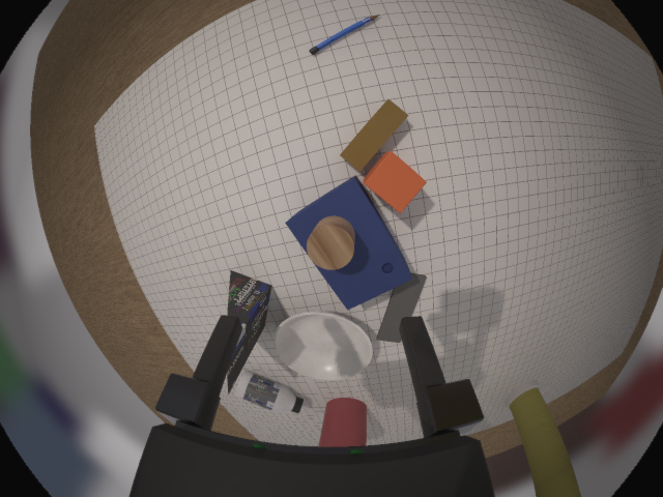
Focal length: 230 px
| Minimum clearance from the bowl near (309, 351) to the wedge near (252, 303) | 0.021 meters |
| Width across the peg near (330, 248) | 0.036 meters |
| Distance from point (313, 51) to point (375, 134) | 0.110 meters |
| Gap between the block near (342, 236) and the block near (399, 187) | 0.004 meters |
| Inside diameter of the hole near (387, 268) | 0.011 meters |
